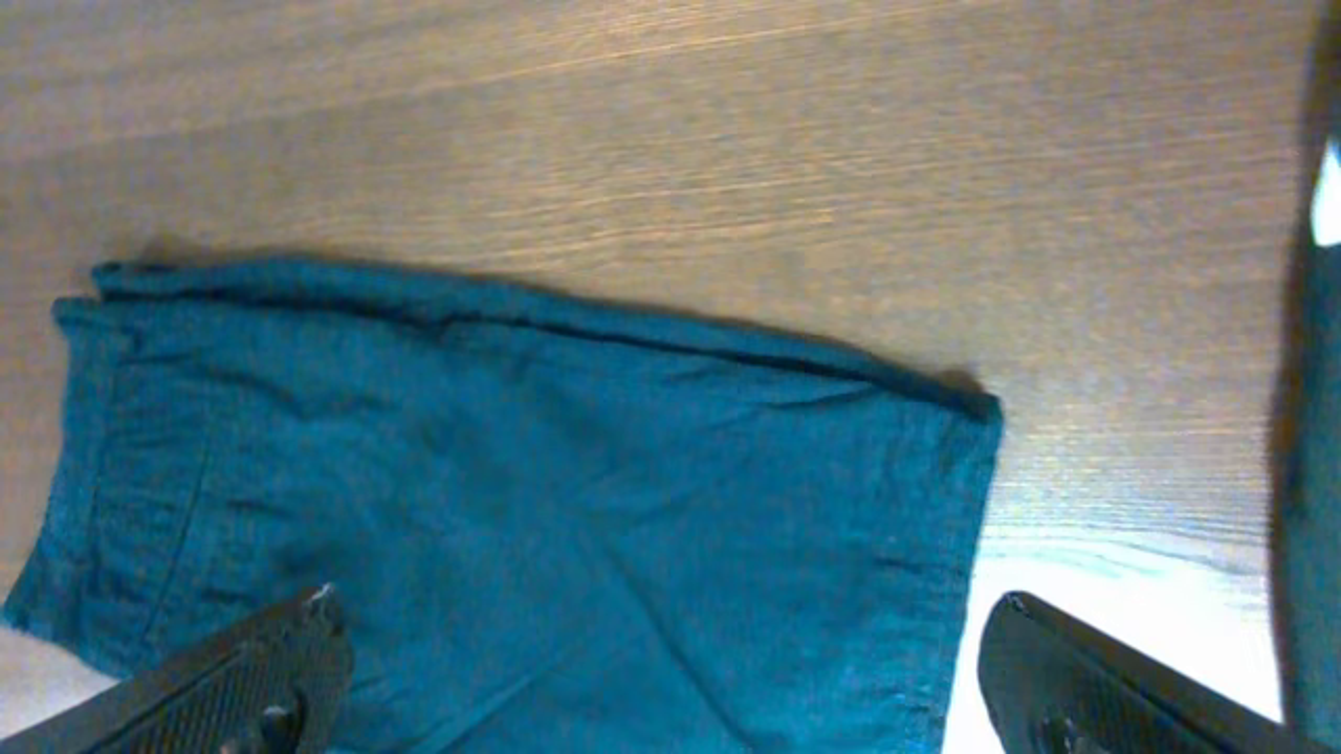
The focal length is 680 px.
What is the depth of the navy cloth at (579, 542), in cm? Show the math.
Physical size ~ 49.7 cm
Edges: (62, 455), (963, 608)
Apparent size = sqrt((963 - 62)**2 + (608 - 455)**2) = 914 px
Distance from the camera = focal length * physical size / apparent size = 680 * 49.7 / 914 = 37.0 cm
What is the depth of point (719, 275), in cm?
34.5
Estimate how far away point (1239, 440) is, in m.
0.309
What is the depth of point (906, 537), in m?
0.330
